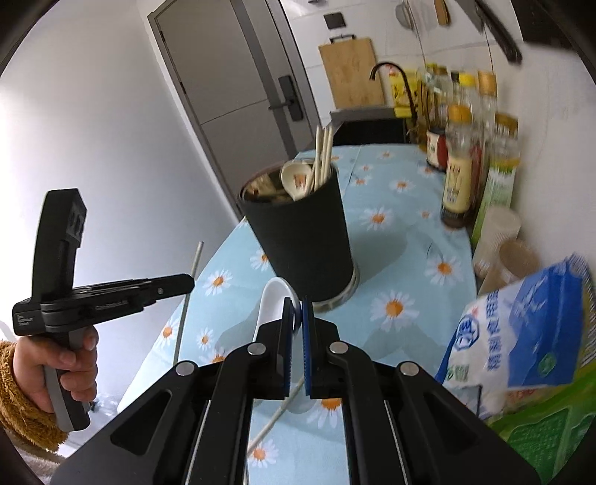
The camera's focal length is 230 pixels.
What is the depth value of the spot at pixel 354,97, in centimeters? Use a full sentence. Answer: The spot at pixel 354,97 has a depth from the camera of 91.6cm.
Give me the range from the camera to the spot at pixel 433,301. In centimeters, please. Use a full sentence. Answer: Seen from the camera, the spot at pixel 433,301 lies at a depth of 24.4cm.
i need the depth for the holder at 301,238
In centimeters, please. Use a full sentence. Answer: Seen from the camera, the holder at 301,238 lies at a depth of 22.0cm.
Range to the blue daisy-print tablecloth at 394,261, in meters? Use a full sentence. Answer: The blue daisy-print tablecloth at 394,261 has a depth from the camera of 0.312m.
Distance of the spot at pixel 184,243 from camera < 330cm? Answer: yes
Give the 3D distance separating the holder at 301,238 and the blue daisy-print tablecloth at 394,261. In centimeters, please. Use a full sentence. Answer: Measured point to point, the holder at 301,238 and the blue daisy-print tablecloth at 394,261 are 16.9cm apart.
